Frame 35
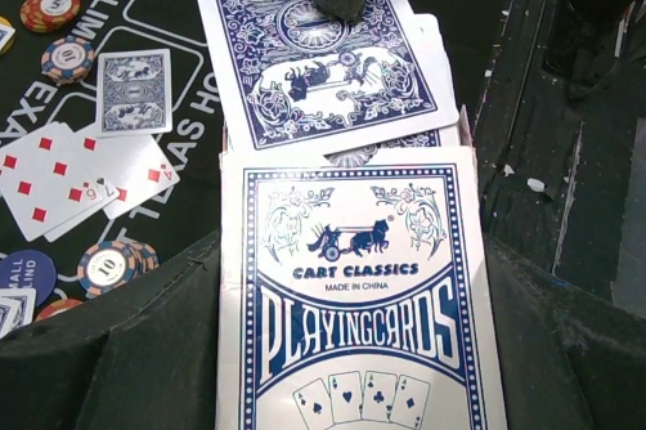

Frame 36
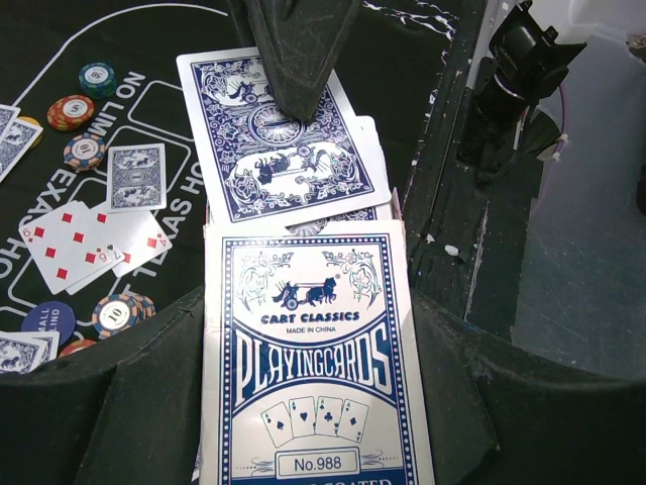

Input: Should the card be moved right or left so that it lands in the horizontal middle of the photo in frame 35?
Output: Right.
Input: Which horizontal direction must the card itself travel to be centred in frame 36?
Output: Right.
